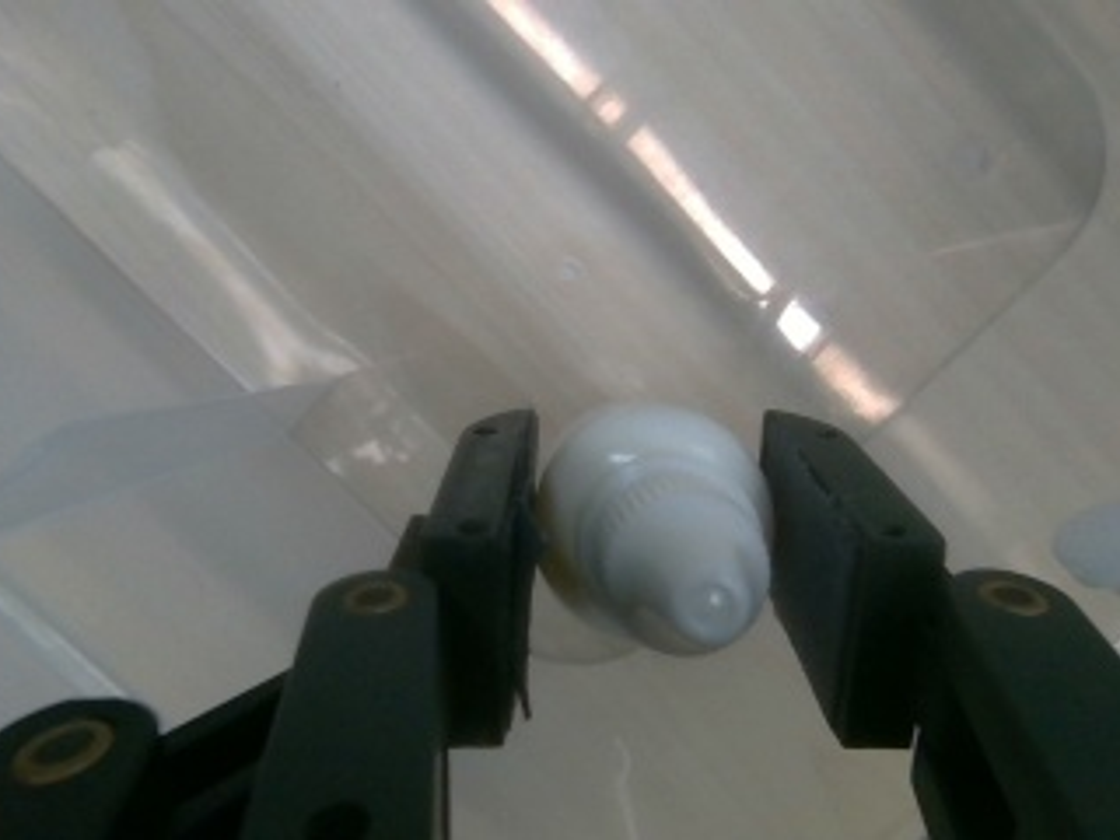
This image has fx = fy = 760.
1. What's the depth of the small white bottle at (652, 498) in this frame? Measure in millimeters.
Looks like 83 mm.
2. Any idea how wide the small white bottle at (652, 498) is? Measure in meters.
Approximately 0.026 m.
